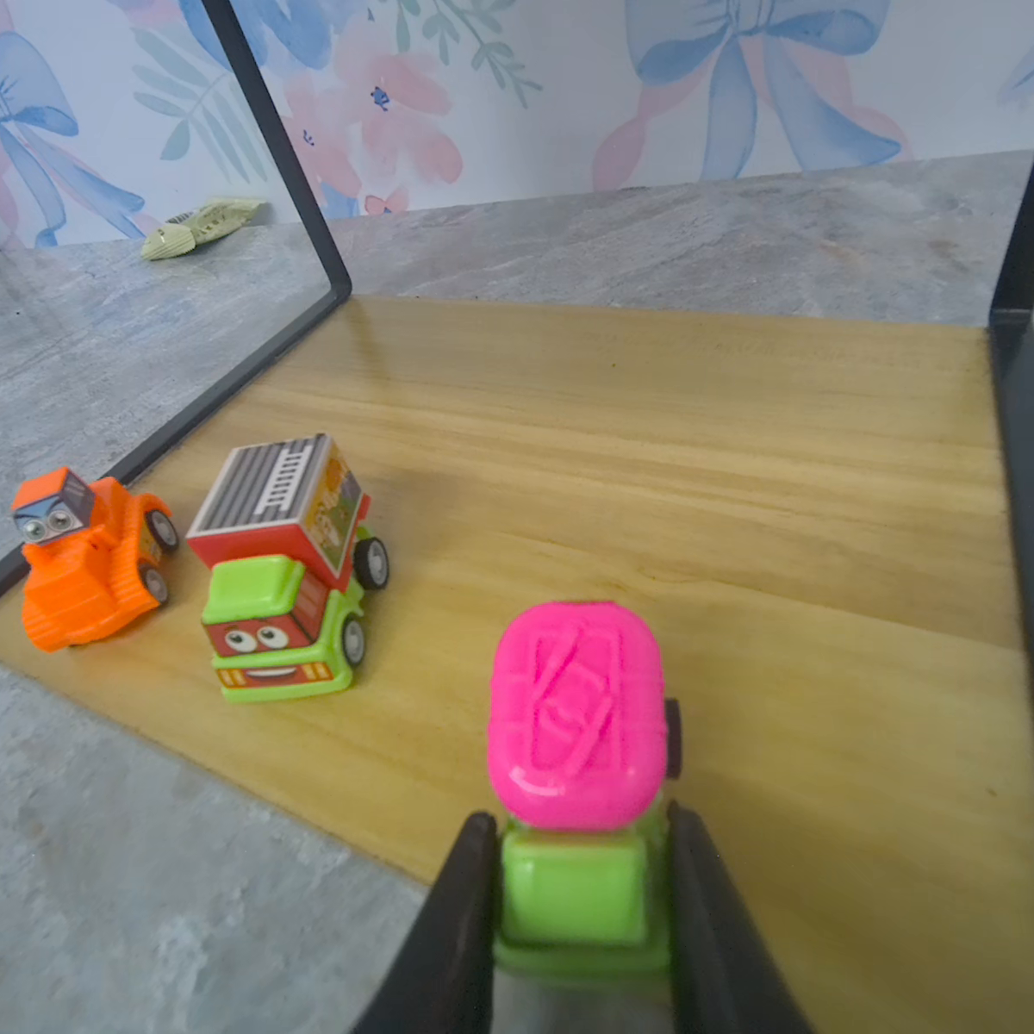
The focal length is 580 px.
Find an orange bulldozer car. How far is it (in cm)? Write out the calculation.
Position in the image: (99, 536)
Endpoints: (92, 484), (106, 635)
Apparent span = sqrt((106 - 92)^2 + (635 - 484)^2) = 152 px
True span ≈ 4.1 cm
Distance from the camera = focal length * true span / apparent span = 580 * 4.1 / 152 = 15.6 cm
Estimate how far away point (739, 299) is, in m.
0.253
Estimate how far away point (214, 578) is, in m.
0.125
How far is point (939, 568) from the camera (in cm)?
13.4
